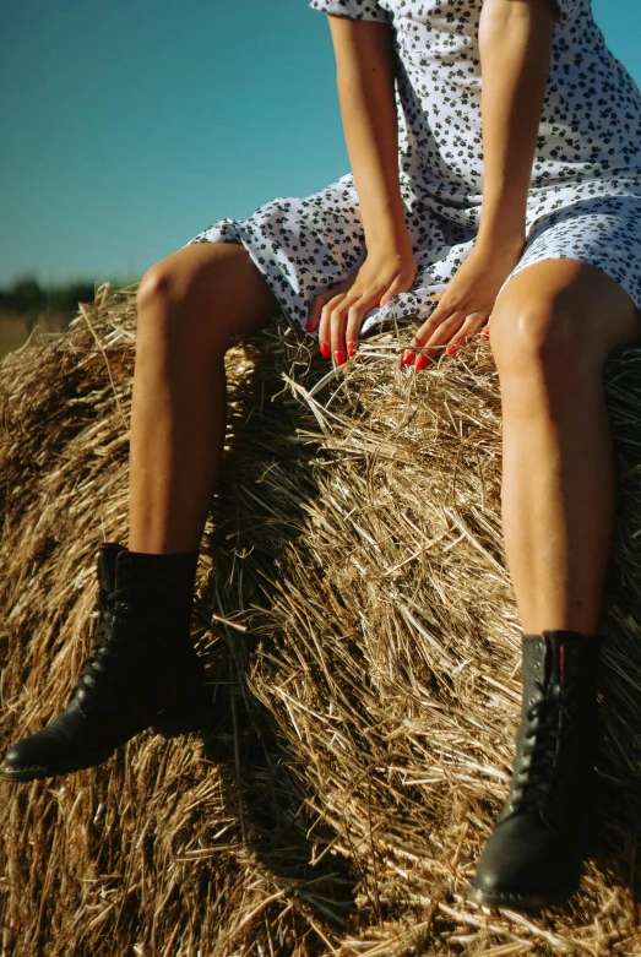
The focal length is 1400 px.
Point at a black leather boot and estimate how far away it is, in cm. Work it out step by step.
Location: (546, 778)
Edges: (523, 908), (572, 631)
Apparent size = sqrt((572 - 523)^2 + (908 - 631)^2) = 281 px
Physical size: about 27.0 cm
Distance = focal length * physical size / apparent size = 1400 * 27.0 / 281 = 134.5 cm
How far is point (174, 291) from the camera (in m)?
1.646
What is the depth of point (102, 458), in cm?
190.0
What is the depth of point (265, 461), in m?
1.708
